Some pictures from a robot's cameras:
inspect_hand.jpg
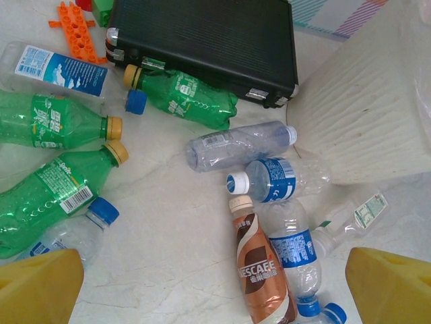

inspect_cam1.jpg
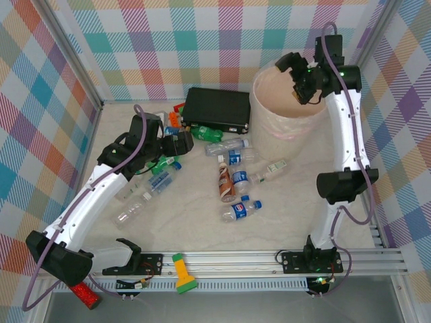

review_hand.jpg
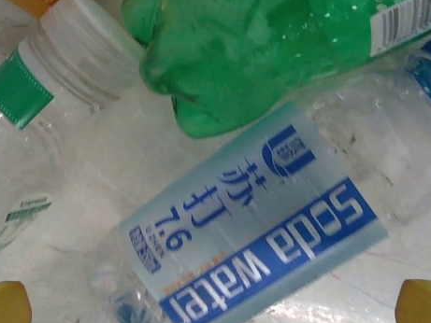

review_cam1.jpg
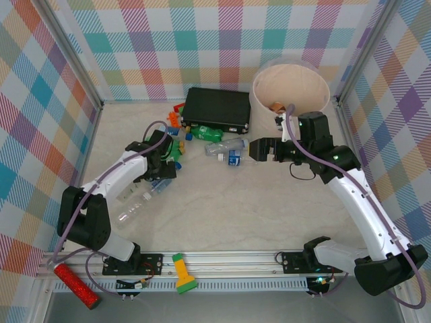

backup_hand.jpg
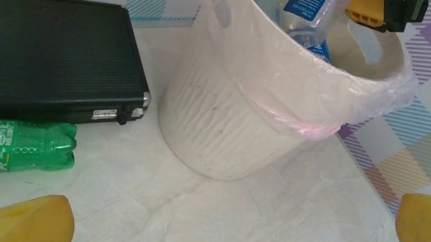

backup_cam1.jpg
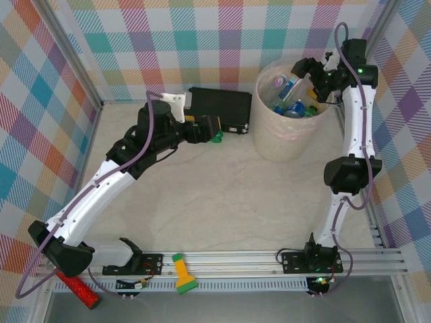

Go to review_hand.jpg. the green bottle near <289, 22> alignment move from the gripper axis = Right: 2.3 cm / up: 6.2 cm.
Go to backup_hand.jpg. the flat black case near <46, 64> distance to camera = 42.7 cm.
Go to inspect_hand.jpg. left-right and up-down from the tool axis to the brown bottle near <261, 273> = Right: 6.0 cm / down: 18.9 cm.
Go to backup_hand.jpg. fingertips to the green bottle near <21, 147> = 36.0 cm.
